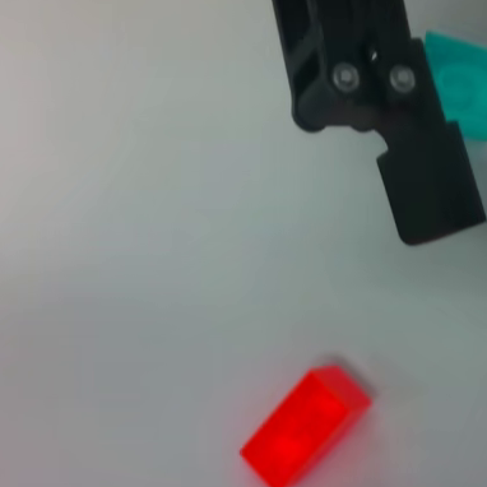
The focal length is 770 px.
**Question:** Suppose a toss meant for the larger red block at pixel [307, 427] hit the teal block at pixel [471, 83] instead. Did it go wide to the right or left of the target, as seen by the camera?
**Answer:** right

**Question:** To slide the teal block at pixel [471, 83] away from the centre of the photo, which side of it should you push on, left or right?
**Answer:** left

**Question:** If a gradient fades the image to black at its top edge, which of the teal block at pixel [471, 83] or the larger red block at pixel [307, 427] would be dimmed more?
**Answer:** the teal block

